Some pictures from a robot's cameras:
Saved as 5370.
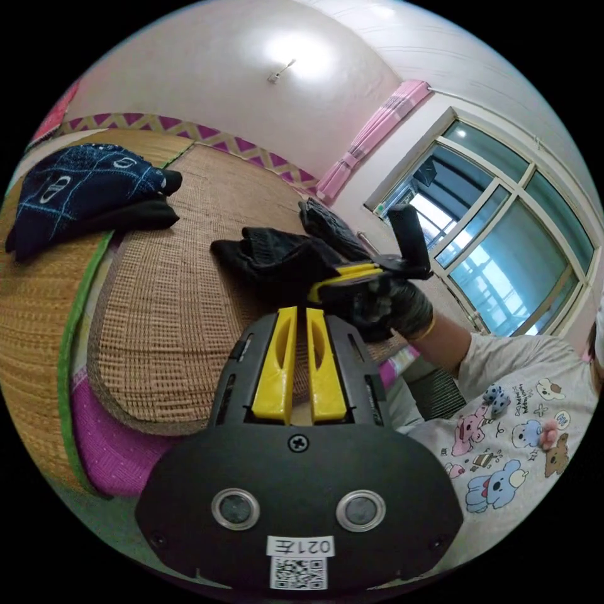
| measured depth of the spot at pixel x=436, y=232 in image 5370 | 3.561 meters. |
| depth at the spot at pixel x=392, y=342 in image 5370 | 0.476 meters. |
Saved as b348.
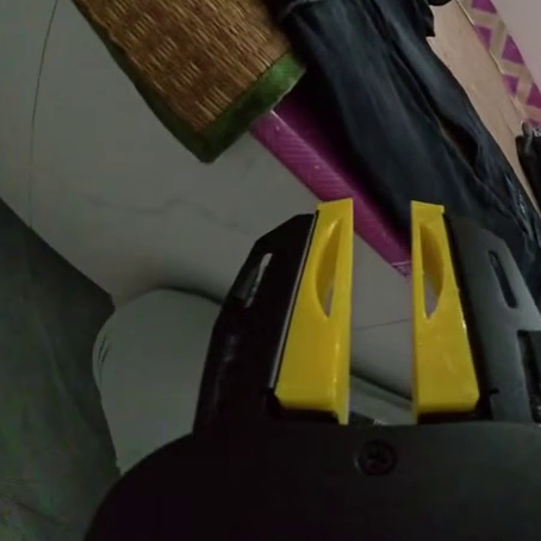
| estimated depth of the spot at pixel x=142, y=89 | 0.162 meters. |
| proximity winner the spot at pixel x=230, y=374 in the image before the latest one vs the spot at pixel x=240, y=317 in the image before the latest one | The spot at pixel x=230, y=374 in the image before the latest one. |
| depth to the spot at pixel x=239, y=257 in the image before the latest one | 0.273 meters. |
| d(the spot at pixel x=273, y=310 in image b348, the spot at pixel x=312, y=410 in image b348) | 0.027 meters. |
